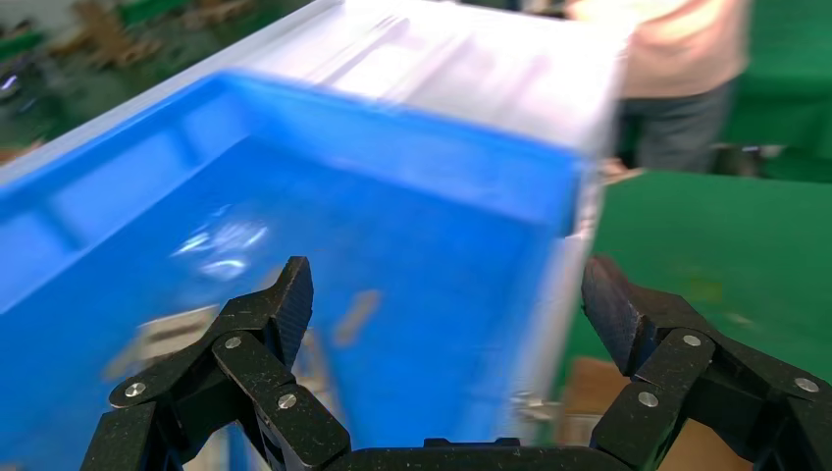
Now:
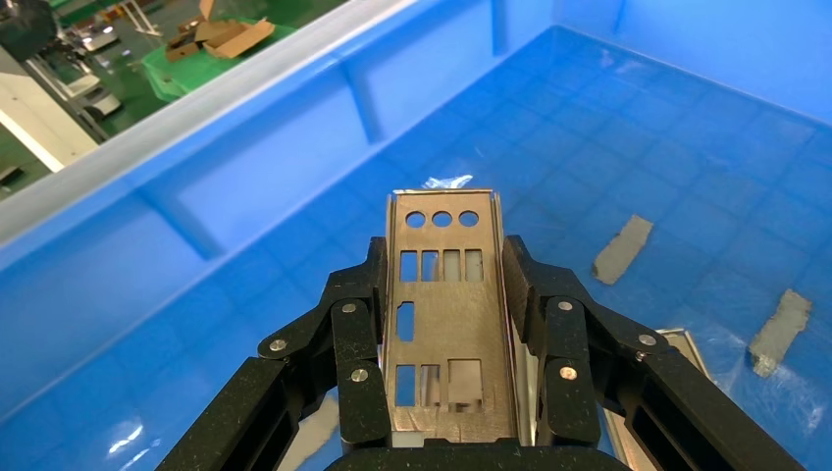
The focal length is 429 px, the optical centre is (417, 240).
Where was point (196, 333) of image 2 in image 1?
out of view
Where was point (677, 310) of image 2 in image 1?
hidden
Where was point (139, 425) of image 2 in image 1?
out of view
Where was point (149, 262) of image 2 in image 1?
out of view
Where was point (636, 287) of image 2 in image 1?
hidden
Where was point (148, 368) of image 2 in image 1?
out of view
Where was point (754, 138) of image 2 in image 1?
[367, 193]
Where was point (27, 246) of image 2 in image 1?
out of view
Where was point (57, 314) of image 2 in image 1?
out of view
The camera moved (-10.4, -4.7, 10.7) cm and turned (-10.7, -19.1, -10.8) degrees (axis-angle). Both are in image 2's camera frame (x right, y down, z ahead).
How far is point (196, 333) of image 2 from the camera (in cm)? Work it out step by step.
Same point in image 1: out of view, so can't triangulate
Depth by eye ≈ 23.8 cm
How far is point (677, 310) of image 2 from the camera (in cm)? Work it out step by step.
Same point in image 1: hidden, so can't triangulate
Depth by eye ≈ 20.0 cm
